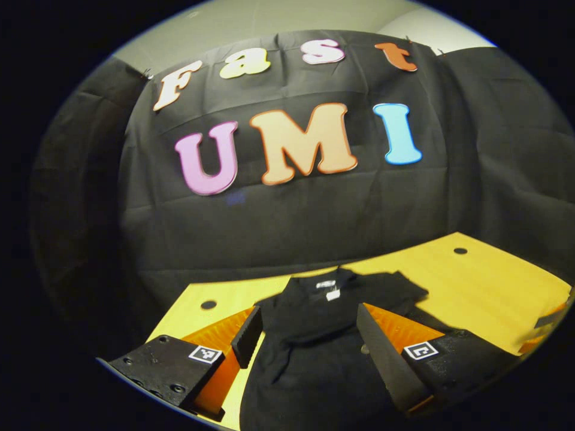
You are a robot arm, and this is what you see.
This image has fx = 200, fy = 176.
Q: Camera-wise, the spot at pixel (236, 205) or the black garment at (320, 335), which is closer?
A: The black garment at (320, 335).
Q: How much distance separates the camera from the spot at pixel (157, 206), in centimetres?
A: 70.2 cm.
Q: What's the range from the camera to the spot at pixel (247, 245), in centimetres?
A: 70.5 cm.
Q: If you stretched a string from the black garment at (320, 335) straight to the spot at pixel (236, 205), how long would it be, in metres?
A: 0.564 m.
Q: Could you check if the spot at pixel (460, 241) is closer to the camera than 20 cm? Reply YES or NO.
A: NO.
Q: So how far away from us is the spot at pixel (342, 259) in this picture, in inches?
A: 26.7 in.
